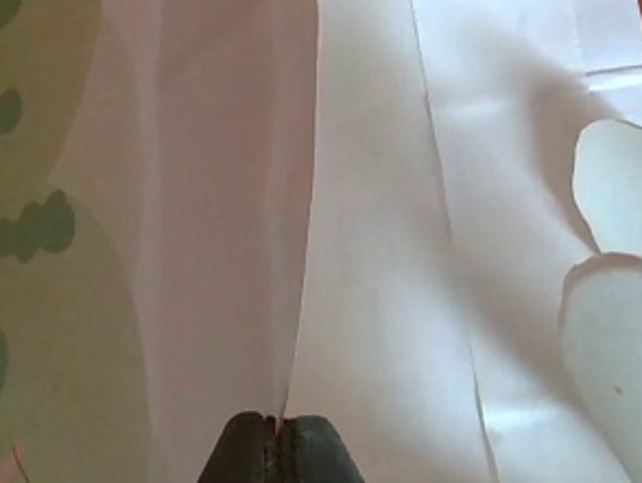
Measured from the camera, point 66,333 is 15 centimeters away.
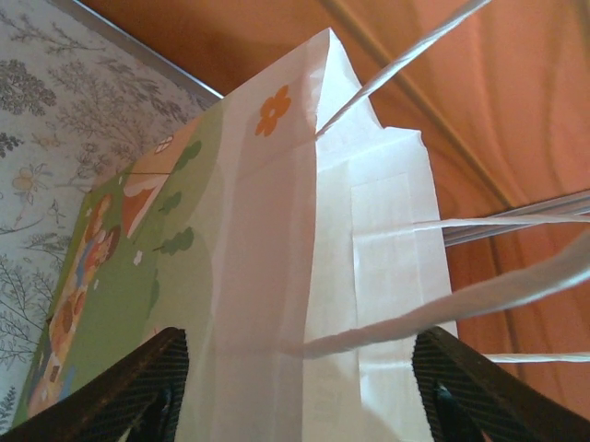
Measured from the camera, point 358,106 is 19 centimeters away.
